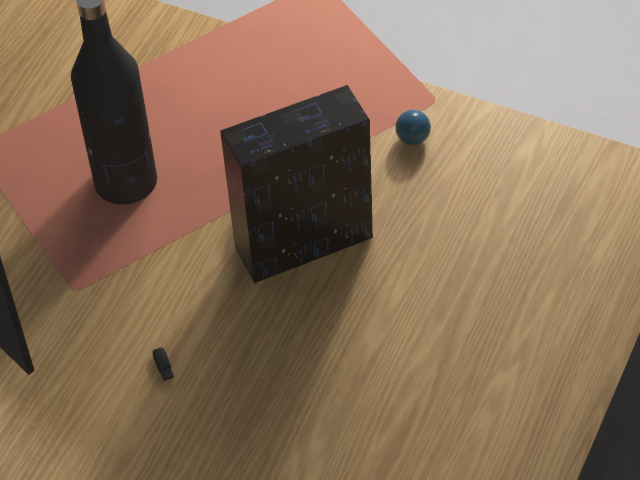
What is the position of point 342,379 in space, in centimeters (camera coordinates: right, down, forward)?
(2.5, 15.2, 192.7)

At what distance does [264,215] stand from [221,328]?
0.471 ft

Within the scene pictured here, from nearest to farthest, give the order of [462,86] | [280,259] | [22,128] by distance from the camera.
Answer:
1. [280,259]
2. [22,128]
3. [462,86]

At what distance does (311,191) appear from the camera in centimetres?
193.2

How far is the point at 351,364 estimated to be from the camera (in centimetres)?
193.9

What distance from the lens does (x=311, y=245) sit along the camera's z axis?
200.5 centimetres

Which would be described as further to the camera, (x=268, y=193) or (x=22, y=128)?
(x=22, y=128)

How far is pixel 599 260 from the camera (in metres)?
2.013

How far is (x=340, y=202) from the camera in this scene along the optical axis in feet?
6.459

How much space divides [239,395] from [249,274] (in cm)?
16.3

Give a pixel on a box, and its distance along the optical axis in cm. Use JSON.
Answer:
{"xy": [299, 182], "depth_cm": 191.1}

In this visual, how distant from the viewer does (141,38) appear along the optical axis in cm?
226.0

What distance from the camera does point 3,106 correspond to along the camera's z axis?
7.206 feet

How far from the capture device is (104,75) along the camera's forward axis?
193.2 centimetres

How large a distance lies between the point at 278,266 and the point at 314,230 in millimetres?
62

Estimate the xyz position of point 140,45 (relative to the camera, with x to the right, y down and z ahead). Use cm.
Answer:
(-22.9, -24.8, 225.2)

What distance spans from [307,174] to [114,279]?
0.276m

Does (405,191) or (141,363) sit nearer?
(141,363)

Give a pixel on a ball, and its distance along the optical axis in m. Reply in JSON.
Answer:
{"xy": [413, 127], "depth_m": 2.098}
